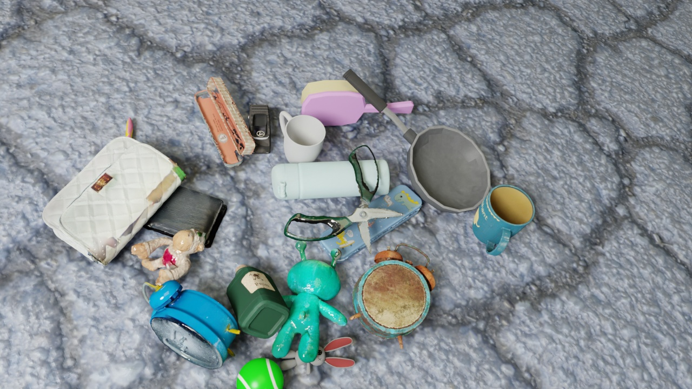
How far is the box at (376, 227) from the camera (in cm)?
88.6
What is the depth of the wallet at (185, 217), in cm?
83.0
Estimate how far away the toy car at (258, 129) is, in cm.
92.8
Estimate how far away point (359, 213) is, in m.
0.827
